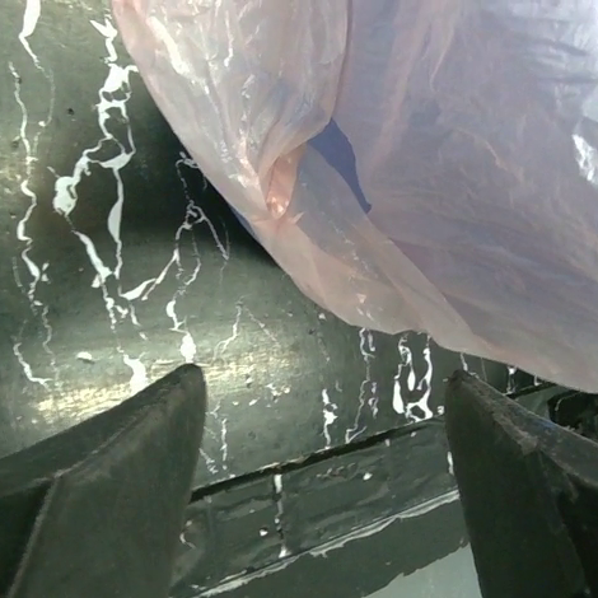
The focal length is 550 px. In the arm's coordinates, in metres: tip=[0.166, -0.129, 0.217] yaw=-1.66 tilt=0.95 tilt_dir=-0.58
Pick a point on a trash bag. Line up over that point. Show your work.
Trash bag: at (556, 181)
Going straight down, the gripper lands at: (133, 319)
Gap right in the image ~ 0.011 m
Gap up in the image ~ 0.044 m
Image right, in the arm's axes = (cos(yaw), sin(yaw)) = (cos(-1.66), sin(-1.66)) = (-0.089, -0.996)
Image up, in the arm's axes = (-sin(yaw), cos(yaw)) = (0.996, -0.089)
Move = gap right * image right + gap up * image up = 0.011 * (-0.089, -0.996) + 0.044 * (0.996, -0.089) = (0.043, -0.015) m
New position = tip + move = (0.166, -0.129) + (0.043, -0.015) = (0.209, -0.144) m
Length of the move = sqrt(0.043**2 + (-0.015)**2) = 0.046 m
Already lined up (within 0.02 m)? 0.046 >= 0.02, so no
